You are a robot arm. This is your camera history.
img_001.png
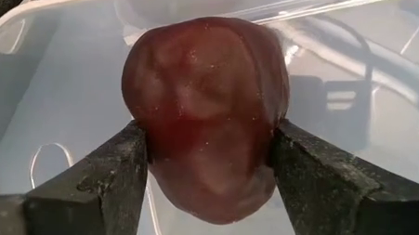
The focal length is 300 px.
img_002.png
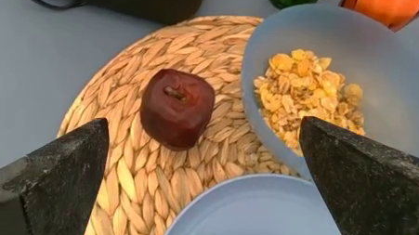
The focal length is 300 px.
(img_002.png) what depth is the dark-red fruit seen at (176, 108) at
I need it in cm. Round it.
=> 22cm
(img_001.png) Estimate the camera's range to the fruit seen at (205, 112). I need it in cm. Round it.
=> 8cm
